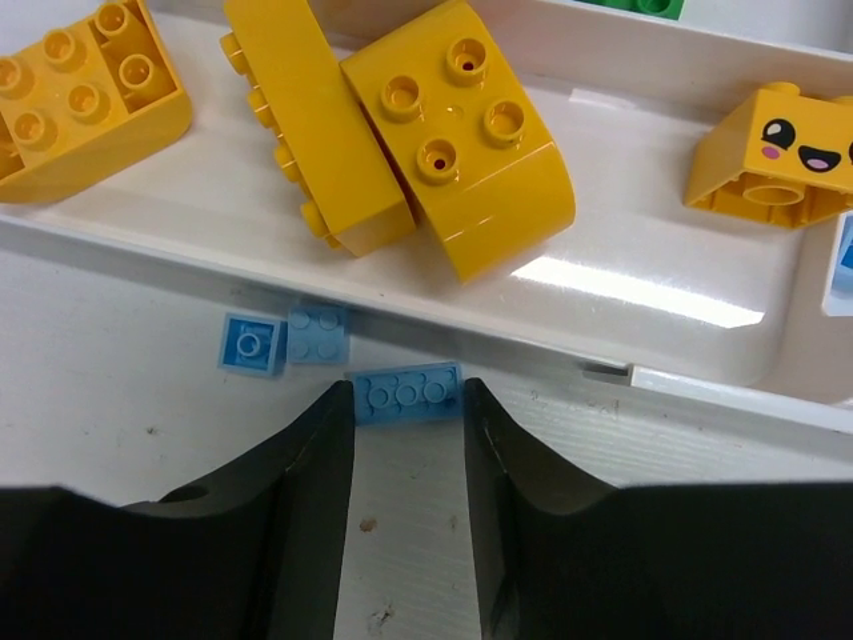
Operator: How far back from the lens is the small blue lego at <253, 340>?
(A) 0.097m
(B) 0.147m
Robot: (B) 0.147m
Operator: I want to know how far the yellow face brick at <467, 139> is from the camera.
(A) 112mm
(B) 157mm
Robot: (A) 112mm
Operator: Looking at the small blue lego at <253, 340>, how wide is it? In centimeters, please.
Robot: 1.8cm.
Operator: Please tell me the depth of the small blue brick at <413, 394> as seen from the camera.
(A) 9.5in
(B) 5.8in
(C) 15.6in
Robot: (B) 5.8in
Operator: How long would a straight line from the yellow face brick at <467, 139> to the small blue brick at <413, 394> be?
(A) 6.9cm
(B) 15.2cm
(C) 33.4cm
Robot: (A) 6.9cm
